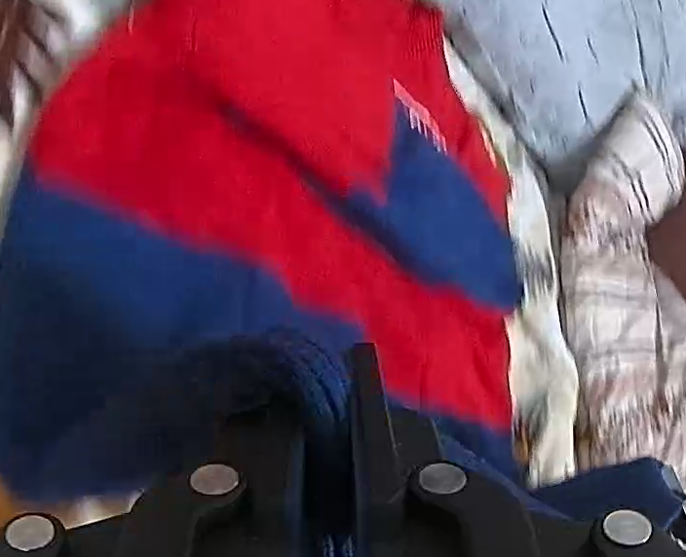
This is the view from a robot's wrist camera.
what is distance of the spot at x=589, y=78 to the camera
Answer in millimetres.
658
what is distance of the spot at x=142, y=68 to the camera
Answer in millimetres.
216
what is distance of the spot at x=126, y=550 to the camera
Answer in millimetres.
64
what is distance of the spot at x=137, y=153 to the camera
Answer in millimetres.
213
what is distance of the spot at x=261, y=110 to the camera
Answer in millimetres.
265
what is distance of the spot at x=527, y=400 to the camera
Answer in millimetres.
519
